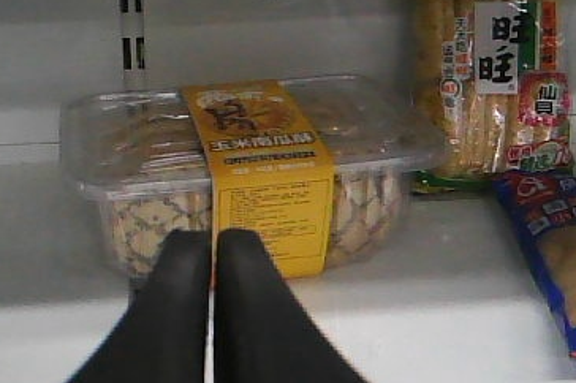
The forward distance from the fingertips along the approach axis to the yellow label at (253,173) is 310 mm.
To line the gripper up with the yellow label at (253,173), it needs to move 27 mm to the right.
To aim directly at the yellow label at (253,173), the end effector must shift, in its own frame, down.
